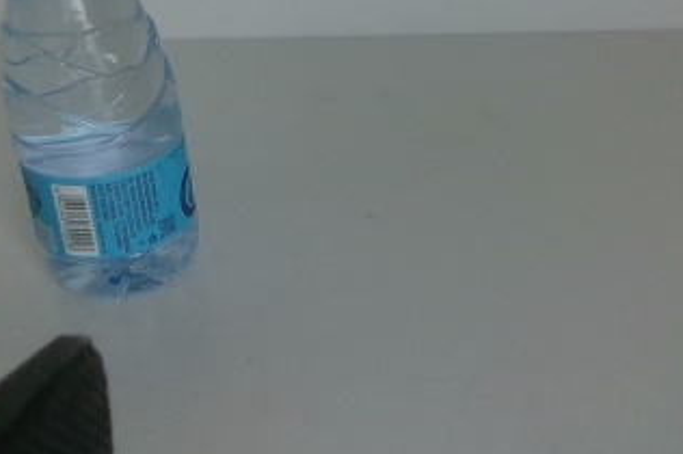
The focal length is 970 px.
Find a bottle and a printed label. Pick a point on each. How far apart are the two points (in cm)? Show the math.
Bottle: at (91, 104), depth ~ 36.5 cm
Printed label: at (106, 217), depth ~ 38.5 cm
Offset across the image ~ 4.4 cm
Depth offset = 38.5 - 36.5 = 2.0 cm
Distance = sqrt(offset across the image**2 + depth offset**2) = sqrt(4.4**2 + 2.0**2) = 4.8 cm
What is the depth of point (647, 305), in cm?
38.8
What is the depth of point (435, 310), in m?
0.392
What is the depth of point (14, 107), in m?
0.375
